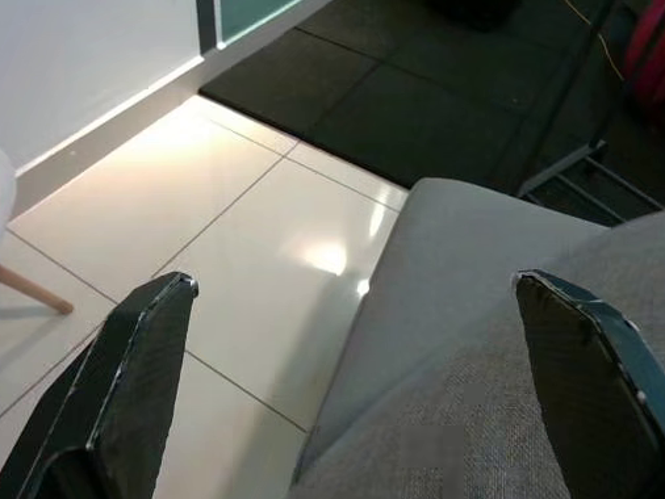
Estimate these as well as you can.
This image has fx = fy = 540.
Depth comparison of pixel 648,445 and pixel 296,339: the farther is pixel 296,339.
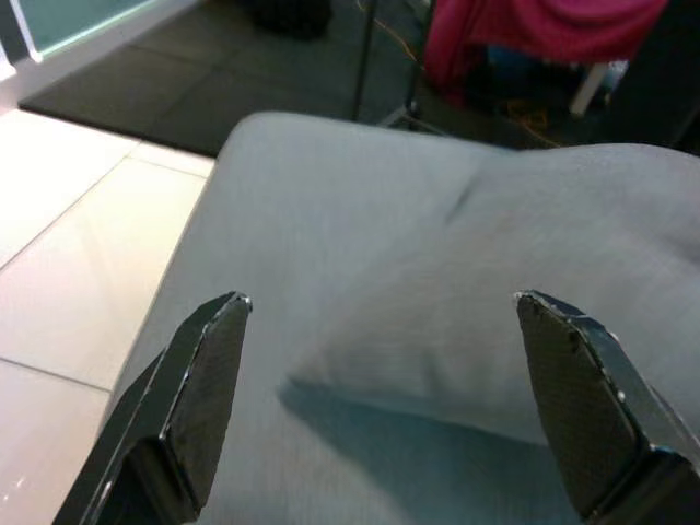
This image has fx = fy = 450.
Depth comparison of pixel 397,178 and pixel 26,337: the farther is pixel 26,337.
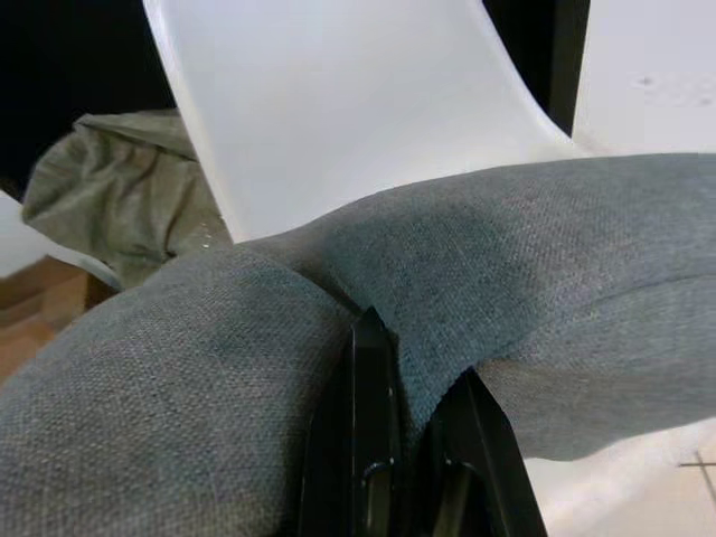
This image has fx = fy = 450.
Depth comparison of pixel 462,275 and pixel 345,59: the farther is pixel 345,59.
